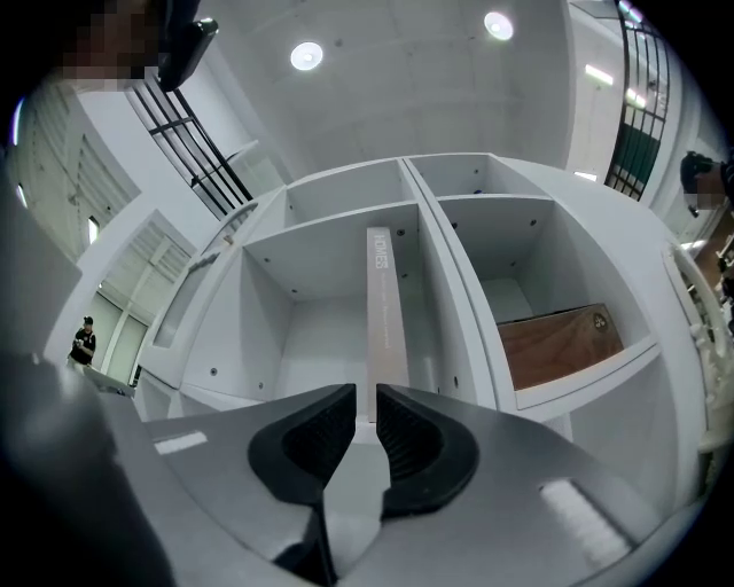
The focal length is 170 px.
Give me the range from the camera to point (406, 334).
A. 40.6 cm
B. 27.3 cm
A
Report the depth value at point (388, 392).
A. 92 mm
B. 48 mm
A
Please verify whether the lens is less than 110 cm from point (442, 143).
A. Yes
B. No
B
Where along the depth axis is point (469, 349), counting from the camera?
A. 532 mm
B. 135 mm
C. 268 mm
B
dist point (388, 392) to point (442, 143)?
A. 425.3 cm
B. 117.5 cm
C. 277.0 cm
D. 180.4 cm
A
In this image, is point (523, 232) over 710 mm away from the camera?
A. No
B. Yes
A
